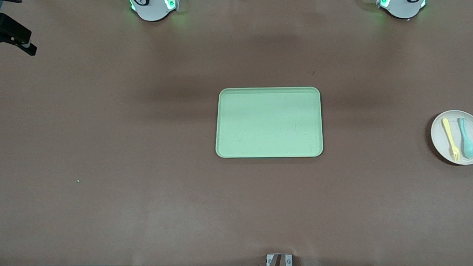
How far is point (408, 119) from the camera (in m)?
1.126
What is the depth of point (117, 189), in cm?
105.7
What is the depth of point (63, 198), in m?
1.049
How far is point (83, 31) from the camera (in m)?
1.291
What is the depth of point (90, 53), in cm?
125.5
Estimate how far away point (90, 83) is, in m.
1.209
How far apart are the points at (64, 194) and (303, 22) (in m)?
1.095
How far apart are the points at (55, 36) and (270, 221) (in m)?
1.165
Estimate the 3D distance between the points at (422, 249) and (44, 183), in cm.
128.7
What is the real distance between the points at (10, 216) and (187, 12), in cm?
97.3
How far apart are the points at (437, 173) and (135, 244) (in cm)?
103.7
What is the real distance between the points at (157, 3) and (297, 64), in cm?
62.0
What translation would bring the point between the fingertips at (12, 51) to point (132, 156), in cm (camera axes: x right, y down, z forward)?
3.1, 28.3, 46.6
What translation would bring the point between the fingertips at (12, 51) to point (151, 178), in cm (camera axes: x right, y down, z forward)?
11.1, 35.4, 43.4
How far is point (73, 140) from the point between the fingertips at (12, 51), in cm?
57.4
